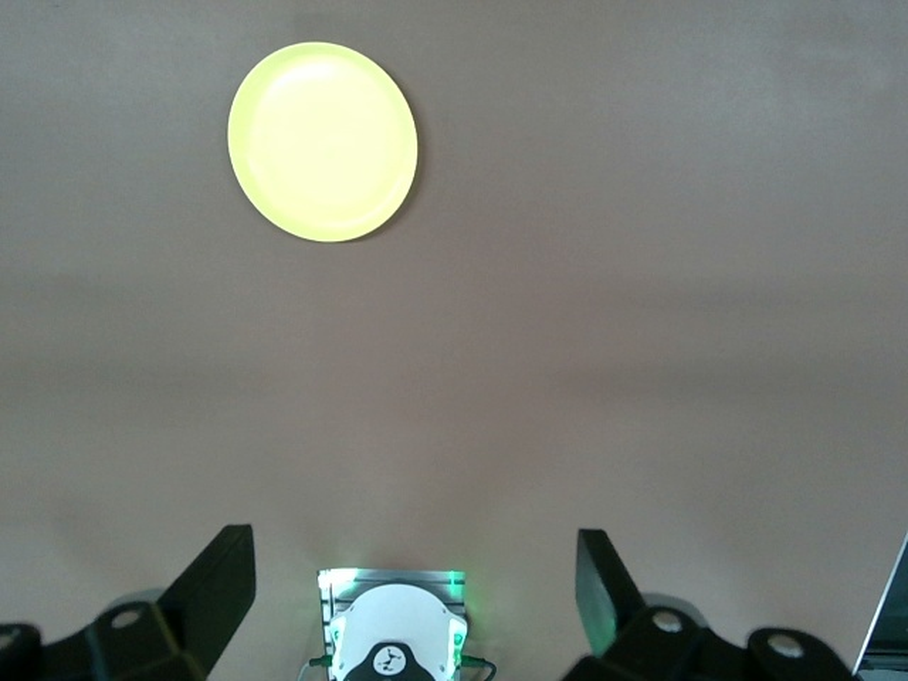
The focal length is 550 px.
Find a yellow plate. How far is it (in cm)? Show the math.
Location: (319, 128)
Endpoints: (322, 43), (322, 240)
Span in the image = 240 - 43 = 197 px
Real span ≈ 18.7 cm
Distance = focal length * real span / span in the image = 550 * 18.7 / 197 = 52.2 cm
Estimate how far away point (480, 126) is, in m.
0.548
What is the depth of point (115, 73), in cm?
53.2
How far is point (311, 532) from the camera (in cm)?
71.1
